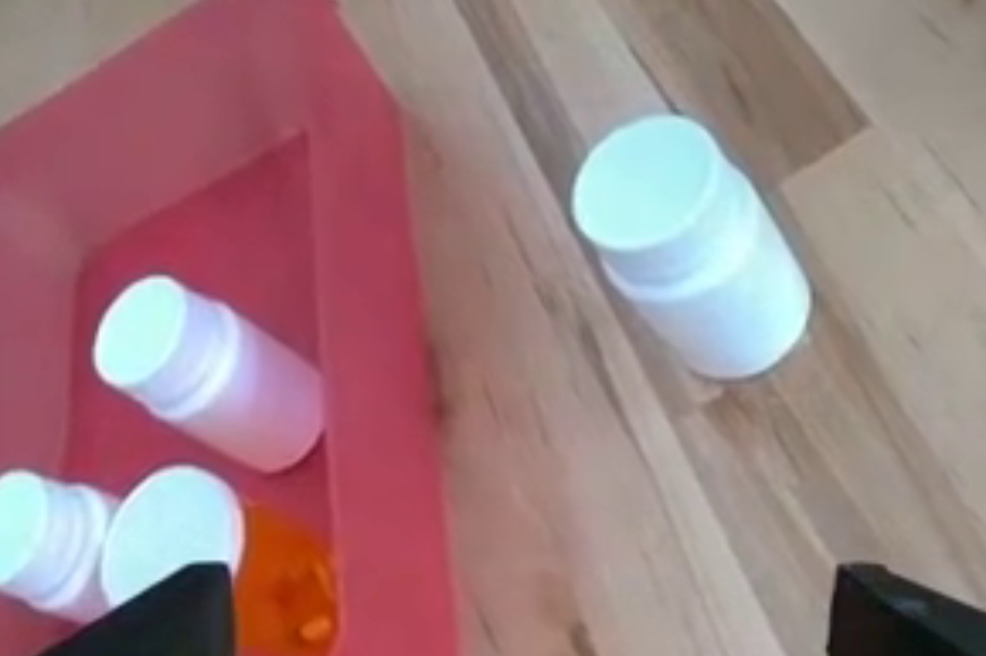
**how wide would u say the white bottle at column 678, row 226 is**
1.5 in

